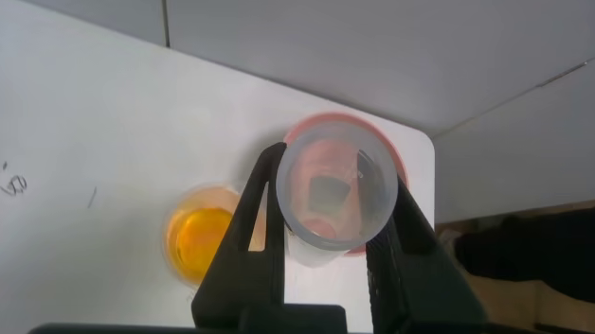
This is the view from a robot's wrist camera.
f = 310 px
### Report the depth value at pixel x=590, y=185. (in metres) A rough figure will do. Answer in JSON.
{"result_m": 0.53}

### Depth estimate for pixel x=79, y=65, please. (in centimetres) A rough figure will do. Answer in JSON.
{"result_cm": 33}

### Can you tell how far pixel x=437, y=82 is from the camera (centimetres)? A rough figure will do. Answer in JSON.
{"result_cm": 36}

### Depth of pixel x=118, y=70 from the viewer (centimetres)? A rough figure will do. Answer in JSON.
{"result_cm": 34}

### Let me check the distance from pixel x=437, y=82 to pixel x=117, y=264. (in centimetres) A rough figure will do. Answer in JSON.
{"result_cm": 39}

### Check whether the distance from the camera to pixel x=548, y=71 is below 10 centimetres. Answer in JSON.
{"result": false}

